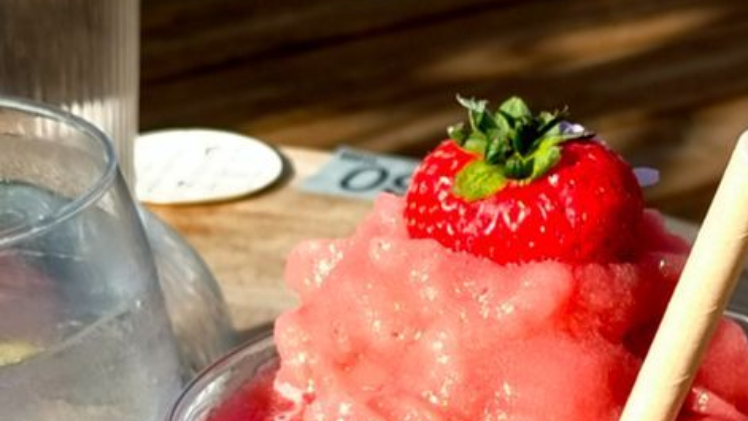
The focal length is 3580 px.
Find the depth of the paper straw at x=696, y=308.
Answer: Around 0.547 m.
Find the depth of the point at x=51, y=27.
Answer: Around 0.827 m.
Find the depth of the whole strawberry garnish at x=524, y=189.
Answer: Around 0.576 m.
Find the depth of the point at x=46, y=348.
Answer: Around 0.617 m.
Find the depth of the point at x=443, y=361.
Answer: Around 0.577 m.
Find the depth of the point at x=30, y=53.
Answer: Around 0.831 m.
